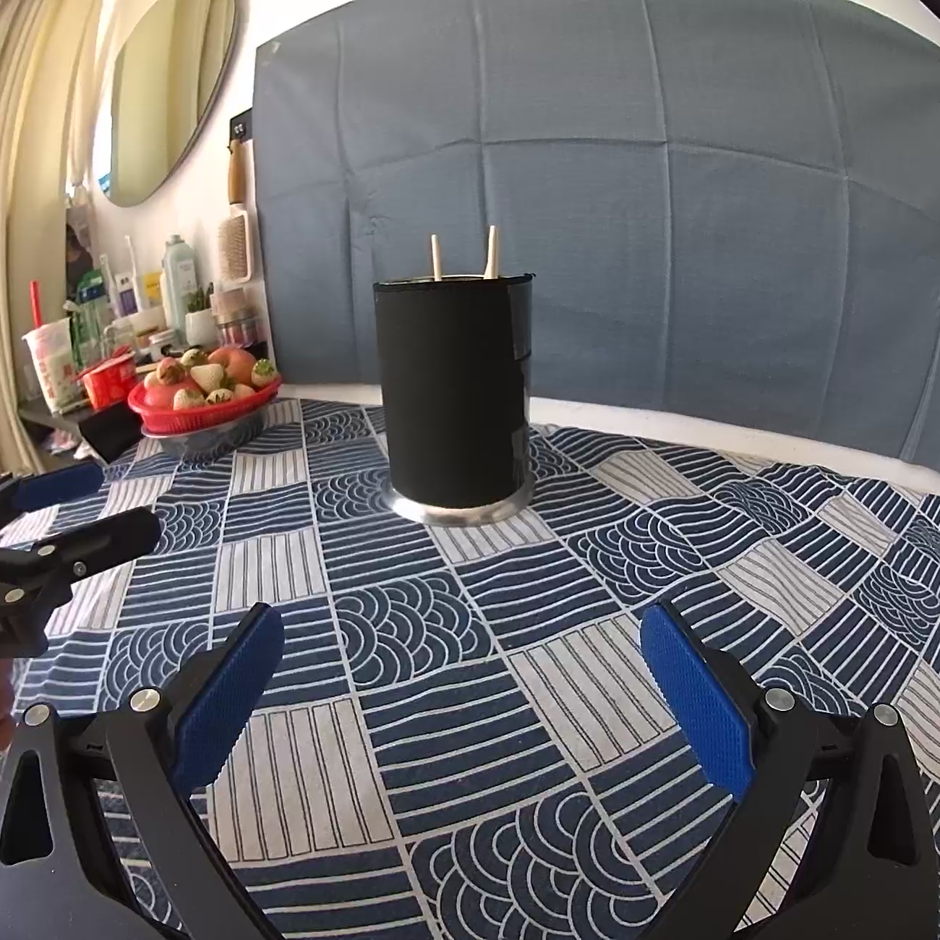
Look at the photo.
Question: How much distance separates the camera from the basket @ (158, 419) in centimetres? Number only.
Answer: 36.2

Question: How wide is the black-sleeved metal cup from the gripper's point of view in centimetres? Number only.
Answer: 9.5

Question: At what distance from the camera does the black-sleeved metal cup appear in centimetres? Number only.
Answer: 24.8

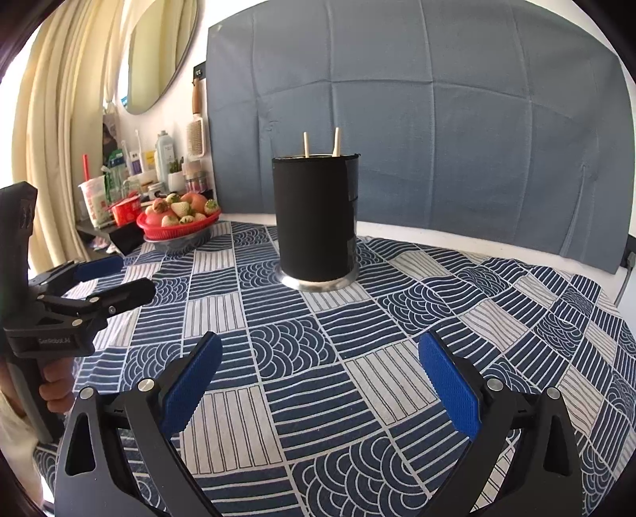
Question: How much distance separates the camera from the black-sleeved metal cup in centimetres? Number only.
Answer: 25.1

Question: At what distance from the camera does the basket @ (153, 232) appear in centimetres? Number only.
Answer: 36.2

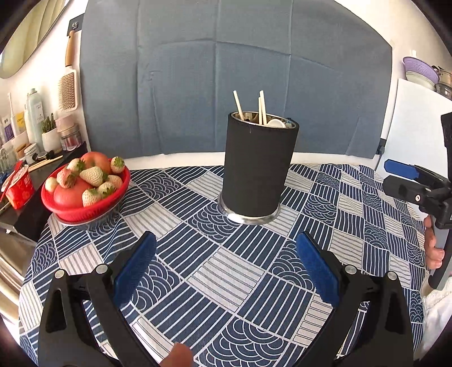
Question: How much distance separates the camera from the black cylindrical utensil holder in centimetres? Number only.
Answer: 22.0

